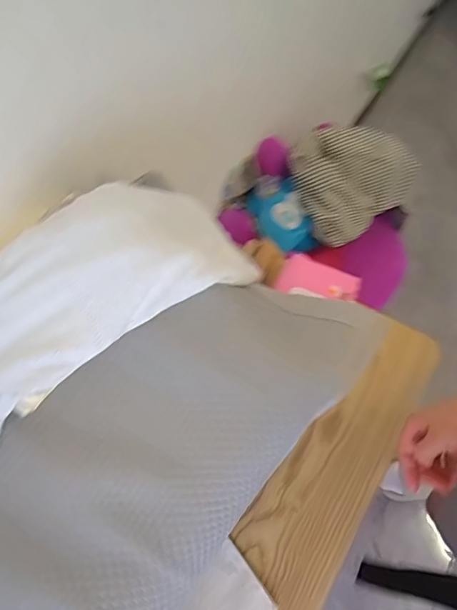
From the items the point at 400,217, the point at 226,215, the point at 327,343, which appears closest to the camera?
the point at 327,343

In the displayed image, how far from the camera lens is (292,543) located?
0.574 meters

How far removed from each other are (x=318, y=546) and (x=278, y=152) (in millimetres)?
890

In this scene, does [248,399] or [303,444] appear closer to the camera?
[248,399]

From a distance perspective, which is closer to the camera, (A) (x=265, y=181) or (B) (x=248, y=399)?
(B) (x=248, y=399)

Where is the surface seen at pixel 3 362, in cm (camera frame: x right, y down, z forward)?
(-23.9, 6.1, 46.0)

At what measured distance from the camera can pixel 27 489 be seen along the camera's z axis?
0.461 metres

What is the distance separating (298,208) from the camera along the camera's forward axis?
1.100 meters

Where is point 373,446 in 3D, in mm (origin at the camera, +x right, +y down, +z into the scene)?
(196, 192, 585)

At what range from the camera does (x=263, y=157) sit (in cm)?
110.1

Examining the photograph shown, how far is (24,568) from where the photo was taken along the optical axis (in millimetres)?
449

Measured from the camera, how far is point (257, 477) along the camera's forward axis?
504 mm

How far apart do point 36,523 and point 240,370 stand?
0.894 ft

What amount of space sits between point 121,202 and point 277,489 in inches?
17.13

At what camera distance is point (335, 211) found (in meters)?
1.071

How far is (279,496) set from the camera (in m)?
0.595

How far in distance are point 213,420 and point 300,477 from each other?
0.186 meters

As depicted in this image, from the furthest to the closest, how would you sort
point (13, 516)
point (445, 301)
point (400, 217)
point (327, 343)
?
1. point (445, 301)
2. point (400, 217)
3. point (327, 343)
4. point (13, 516)

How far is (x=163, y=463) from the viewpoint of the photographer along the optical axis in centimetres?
48.4

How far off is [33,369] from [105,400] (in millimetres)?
85

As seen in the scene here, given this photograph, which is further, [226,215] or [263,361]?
[226,215]

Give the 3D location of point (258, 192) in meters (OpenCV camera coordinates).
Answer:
(0.079, -0.295, 1.129)

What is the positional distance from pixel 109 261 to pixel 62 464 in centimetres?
22.8
